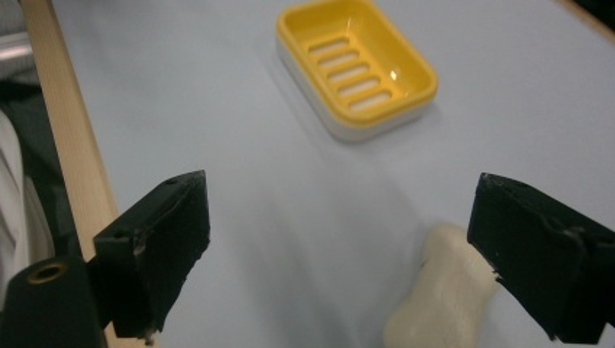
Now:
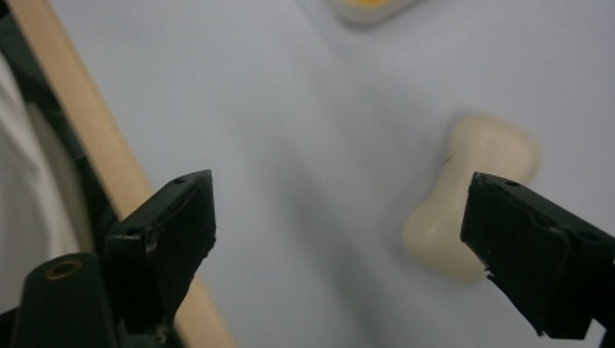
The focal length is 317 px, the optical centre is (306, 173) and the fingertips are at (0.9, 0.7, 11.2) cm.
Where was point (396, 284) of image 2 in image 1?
out of view
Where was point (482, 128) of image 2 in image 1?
[453, 235]
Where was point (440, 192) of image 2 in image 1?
[418, 293]
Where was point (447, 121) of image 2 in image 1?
[423, 228]
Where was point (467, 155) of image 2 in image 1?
[442, 260]
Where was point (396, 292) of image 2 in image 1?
out of view
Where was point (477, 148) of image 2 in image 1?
[450, 253]
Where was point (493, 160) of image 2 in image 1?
[464, 266]
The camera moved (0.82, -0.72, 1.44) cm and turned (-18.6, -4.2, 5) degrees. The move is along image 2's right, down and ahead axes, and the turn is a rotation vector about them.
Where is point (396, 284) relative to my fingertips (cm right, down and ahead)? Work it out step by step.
Match in image 1: out of view, so can't triangulate
Depth by eye ≈ 18.7 cm
Right of the camera = (x − centre x) × depth ÷ focal length = (396 − 306) × 18.7 ÷ 317 = 5.3 cm
Down from the camera = (y − centre y) × depth ÷ focal length = (284 − 173) × 18.7 ÷ 317 = 6.5 cm
From the fingertips = (right, down, depth) − fingertips = (5.3, 6.5, 18.7) − (0.9, 0.7, 11.2) = (4.4, 5.8, 7.5) cm
Between the fingers? no
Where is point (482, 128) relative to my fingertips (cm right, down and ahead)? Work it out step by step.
Match in image 1: (453, 235)
Lens distortion: small, but the parallax is too slight for a reliable depth
Depth by eye ≈ 17.1 cm
Right of the camera = (x − centre x) × depth ÷ focal length = (482 − 306) × 17.1 ÷ 317 = 9.5 cm
Down from the camera = (y − centre y) × depth ÷ focal length = (128 − 173) × 17.1 ÷ 317 = -2.4 cm
From the fingertips = (right, down, depth) − fingertips = (9.5, -2.4, 17.1) − (0.9, 0.7, 11.2) = (8.6, -3.1, 5.9) cm
Between the fingers? no
